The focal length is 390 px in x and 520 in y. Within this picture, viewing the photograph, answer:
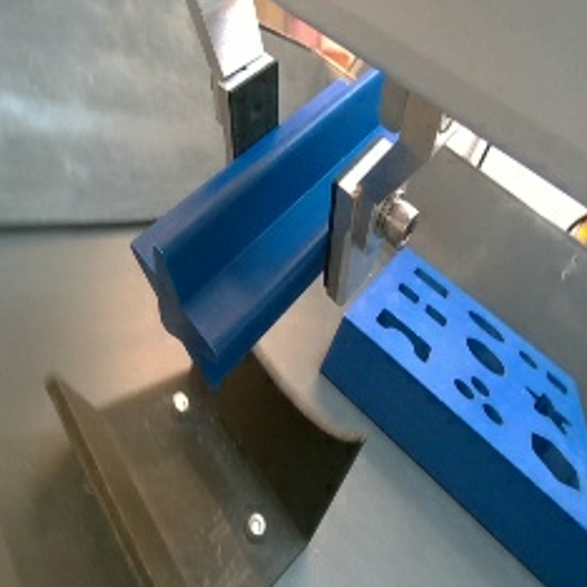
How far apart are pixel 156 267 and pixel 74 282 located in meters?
0.212

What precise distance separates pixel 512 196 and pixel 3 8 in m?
0.588

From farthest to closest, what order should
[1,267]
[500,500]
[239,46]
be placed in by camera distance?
[500,500]
[1,267]
[239,46]

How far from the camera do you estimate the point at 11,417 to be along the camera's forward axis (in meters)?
0.206

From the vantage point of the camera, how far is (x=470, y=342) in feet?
1.376

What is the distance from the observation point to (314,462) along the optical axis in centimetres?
21.7

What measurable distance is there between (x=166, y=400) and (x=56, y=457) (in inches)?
2.64

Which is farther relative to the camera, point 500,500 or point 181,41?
point 181,41

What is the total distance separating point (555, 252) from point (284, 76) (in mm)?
413

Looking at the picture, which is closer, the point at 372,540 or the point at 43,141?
the point at 372,540

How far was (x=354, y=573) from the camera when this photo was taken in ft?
0.776

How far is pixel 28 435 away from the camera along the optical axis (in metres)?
0.204

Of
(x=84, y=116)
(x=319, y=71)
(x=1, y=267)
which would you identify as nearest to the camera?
(x=1, y=267)

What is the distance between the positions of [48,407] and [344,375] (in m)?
0.224

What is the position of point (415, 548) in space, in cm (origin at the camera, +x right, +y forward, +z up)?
(8.4, 26.9, -13.2)

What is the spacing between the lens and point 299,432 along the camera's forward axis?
22.1 cm

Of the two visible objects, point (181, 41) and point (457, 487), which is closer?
point (457, 487)

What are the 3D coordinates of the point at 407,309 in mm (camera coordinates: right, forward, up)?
(113, 393, -12)

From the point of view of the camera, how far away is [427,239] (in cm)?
59.5

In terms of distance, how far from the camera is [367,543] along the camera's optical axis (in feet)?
0.837

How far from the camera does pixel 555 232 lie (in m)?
0.518

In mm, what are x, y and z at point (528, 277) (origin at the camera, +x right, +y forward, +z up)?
(312, 529, 16)
